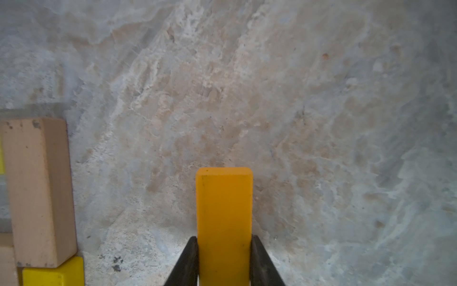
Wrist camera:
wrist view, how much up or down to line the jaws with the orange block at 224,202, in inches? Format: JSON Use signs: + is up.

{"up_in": 1.2}

